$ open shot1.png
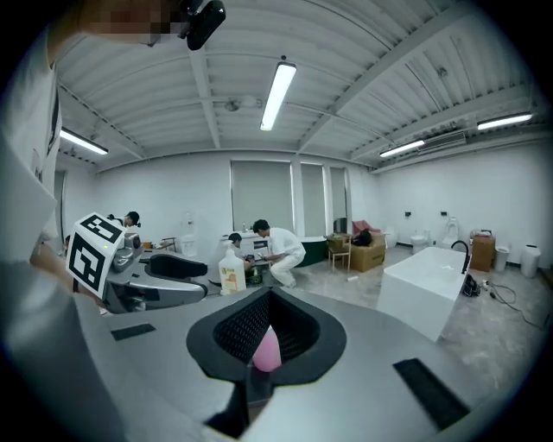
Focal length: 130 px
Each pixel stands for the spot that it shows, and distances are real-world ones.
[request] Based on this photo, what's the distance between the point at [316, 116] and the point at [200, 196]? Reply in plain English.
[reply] Straight-line distance, the point at [316, 116] to the point at [200, 196]: 9.1 feet.
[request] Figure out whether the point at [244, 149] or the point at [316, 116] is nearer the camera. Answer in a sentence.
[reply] Weighing the point at [316, 116] against the point at [244, 149] for camera distance, the nearer is the point at [316, 116].
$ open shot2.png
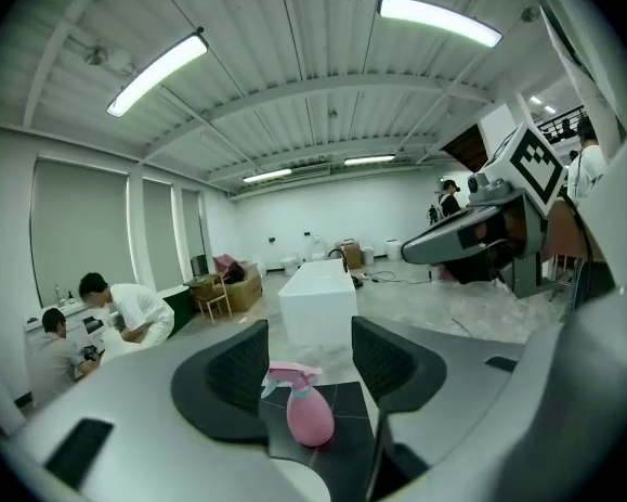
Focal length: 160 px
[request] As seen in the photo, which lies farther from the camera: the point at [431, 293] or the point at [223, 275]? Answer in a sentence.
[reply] Ranking the point at [431, 293] and the point at [223, 275] by depth, the farther comes out as the point at [223, 275].
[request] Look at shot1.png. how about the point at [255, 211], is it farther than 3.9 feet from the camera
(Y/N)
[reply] Y
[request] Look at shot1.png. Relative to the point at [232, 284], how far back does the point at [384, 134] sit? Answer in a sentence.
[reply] The offset in depth of the point at [384, 134] relative to the point at [232, 284] is 5.1 feet.
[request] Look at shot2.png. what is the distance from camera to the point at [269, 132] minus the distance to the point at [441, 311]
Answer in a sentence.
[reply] The front-to-back separation from the point at [441, 311] back to the point at [269, 132] is 1.9 feet.
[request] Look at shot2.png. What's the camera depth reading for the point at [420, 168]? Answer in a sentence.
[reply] Along the camera's viewing axis, the point at [420, 168] is 12.8 feet out.
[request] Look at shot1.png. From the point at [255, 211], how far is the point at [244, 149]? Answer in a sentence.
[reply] The Euclidean distance from the point at [255, 211] to the point at [244, 149] measures 4.6 feet.
